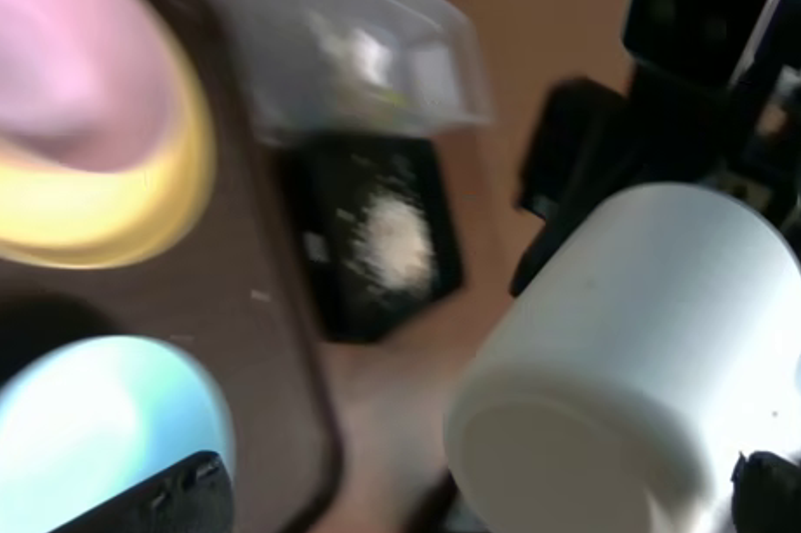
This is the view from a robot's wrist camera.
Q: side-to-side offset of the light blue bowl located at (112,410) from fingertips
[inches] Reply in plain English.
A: The lateral move that lines the hand up with the light blue bowl located at (112,410) is 7.6 inches to the left.
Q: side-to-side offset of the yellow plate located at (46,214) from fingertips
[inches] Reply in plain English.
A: The lateral move that lines the hand up with the yellow plate located at (46,214) is 8.7 inches to the left.
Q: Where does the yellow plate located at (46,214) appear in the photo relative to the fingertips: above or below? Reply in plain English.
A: The yellow plate located at (46,214) appears above the fingertips in the photo.
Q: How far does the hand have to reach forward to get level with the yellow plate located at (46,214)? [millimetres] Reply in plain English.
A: Along the gripper's pointing direction, the yellow plate located at (46,214) lies ahead of the fingertips by 201 millimetres.
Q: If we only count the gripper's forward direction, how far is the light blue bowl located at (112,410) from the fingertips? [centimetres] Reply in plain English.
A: The approach depth from the fingertips to the light blue bowl located at (112,410) is about 16.2 centimetres.
